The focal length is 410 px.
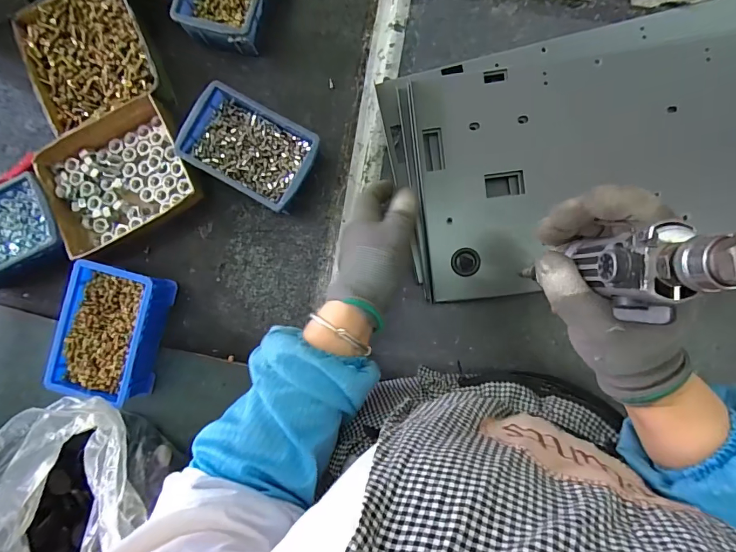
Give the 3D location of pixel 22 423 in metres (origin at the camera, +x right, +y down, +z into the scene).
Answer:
(-0.309, 0.132, 0.369)

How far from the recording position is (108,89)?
1.639ft

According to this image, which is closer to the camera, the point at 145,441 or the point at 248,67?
the point at 145,441

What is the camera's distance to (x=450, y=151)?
0.45 meters

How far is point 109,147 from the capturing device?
50.4 centimetres

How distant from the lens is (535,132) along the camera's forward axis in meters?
0.44

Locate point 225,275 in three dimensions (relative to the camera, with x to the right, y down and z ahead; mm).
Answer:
(-170, -1, 493)

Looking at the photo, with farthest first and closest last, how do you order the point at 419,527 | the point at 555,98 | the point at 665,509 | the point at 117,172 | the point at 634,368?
the point at 117,172
the point at 555,98
the point at 634,368
the point at 665,509
the point at 419,527

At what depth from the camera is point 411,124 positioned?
443 mm

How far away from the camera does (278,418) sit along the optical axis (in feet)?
1.03

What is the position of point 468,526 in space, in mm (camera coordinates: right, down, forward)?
(42, 105, 173)

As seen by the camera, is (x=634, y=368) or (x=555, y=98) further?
(x=555, y=98)

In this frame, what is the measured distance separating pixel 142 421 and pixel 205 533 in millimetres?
292

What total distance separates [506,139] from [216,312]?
0.38 metres

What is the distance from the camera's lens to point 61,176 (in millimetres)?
496

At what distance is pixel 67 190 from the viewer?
0.49 meters

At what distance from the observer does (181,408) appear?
49.0cm

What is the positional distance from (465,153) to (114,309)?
0.43 metres

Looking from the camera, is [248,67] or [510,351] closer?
[510,351]

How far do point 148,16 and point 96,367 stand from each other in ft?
1.43

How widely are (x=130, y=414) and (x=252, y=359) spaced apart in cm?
22.6

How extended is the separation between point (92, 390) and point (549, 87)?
1.941ft

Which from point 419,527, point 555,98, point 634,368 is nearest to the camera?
point 419,527
